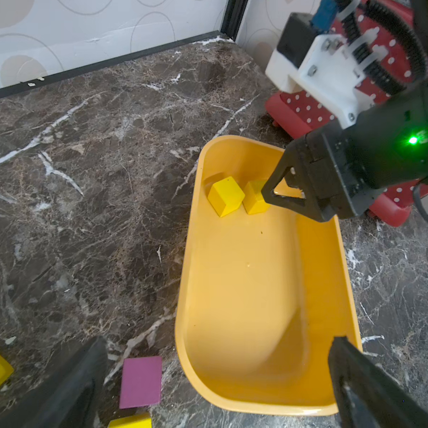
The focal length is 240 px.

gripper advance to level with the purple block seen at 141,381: 0.047 m
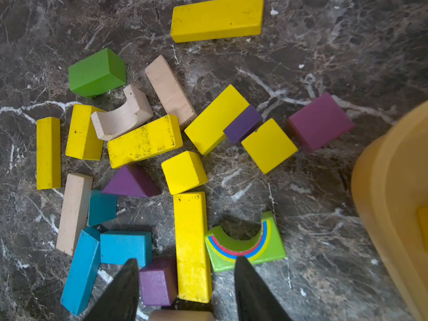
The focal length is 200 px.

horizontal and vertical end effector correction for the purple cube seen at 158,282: Left 0.026 m and down 0.090 m
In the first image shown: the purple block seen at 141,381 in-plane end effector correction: Left 0.058 m and down 0.102 m
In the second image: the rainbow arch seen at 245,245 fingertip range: 0.091 m
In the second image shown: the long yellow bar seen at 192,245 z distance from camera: 0.186 m
